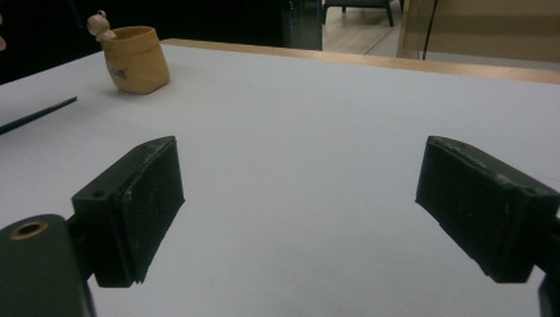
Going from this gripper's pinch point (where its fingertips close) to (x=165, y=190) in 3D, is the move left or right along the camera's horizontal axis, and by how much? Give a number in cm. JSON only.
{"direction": "left", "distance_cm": 4.4}

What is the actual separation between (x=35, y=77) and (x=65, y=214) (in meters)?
0.450

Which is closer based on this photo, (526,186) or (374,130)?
(526,186)

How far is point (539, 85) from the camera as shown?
12.55 inches

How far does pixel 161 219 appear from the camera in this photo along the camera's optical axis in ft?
0.282

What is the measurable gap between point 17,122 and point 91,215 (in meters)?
0.423

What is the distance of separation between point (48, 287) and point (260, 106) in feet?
1.029

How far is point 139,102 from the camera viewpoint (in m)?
0.391

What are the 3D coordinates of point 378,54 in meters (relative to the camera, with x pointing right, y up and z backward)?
(0.842, 0.882, -2.439)

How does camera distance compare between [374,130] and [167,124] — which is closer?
[374,130]

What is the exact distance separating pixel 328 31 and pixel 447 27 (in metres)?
2.047

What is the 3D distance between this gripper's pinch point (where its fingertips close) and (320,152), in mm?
155

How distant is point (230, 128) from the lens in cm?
31.4

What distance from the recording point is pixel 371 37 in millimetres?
2824

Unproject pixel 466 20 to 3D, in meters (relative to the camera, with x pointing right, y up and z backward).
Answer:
(0.835, 0.614, -1.269)

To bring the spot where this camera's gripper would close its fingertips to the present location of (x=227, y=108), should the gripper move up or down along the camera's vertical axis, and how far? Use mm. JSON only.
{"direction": "up", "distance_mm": 67}

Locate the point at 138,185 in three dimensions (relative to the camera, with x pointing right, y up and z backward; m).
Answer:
(-0.036, -0.007, -0.073)

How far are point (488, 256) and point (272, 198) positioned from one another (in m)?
0.162

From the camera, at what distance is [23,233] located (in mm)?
62

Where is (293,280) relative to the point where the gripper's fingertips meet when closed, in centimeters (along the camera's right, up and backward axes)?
(0.0, -6.6, -5.6)

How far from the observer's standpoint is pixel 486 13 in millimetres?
1223

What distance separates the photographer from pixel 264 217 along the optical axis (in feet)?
0.689

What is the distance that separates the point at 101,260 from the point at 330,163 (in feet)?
0.668

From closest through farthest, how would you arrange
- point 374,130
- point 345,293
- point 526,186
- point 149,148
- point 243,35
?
point 526,186 < point 149,148 < point 345,293 < point 374,130 < point 243,35

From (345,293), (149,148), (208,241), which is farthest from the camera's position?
(208,241)

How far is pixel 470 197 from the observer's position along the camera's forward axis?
79 millimetres

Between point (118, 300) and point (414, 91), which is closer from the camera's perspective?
point (118, 300)
